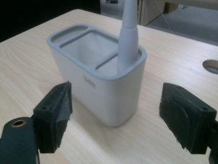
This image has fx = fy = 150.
Judging by eye, the white holder near (97,78) is 16.0 centimetres from the camera.
For the toothbrush near (128,38) versus the spot at pixel (164,135), the deeper object is the spot at pixel (164,135).
Looking through the camera, the spot at pixel (7,62) is about 37.9 centimetres away.
